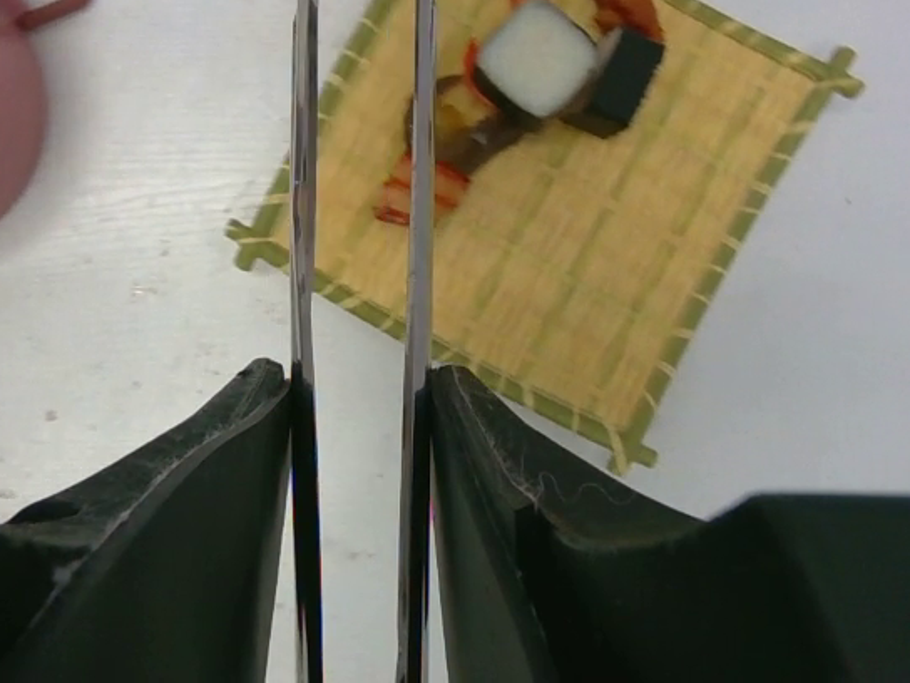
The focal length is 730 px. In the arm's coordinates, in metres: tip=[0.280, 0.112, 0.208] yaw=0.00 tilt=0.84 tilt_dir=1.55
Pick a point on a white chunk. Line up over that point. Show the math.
White chunk: at (536, 59)
Spot straight below the gripper: (350, 305)
Gap right in the image ≈ 0.076 m
Gap up in the image ≈ 0.105 m
Image right, in the arm's axes = (cos(yaw), sin(yaw)) = (cos(0.00), sin(0.00)) = (1.000, 0.000)
Image up, in the arm's axes = (-sin(yaw), cos(yaw)) = (0.000, 1.000)
Move = gap right × image right + gap up × image up = 0.076 × (1.000, 0.000) + 0.105 × (0.000, 1.000) = (0.076, 0.105) m
Goal = tip + move = (0.280, 0.112) + (0.076, 0.105) = (0.356, 0.217) m
Length of the move = √(0.076² + 0.105²) = 0.130 m
Lined up before moving (within 0.02 m)? 0.130 ≥ 0.02, so no
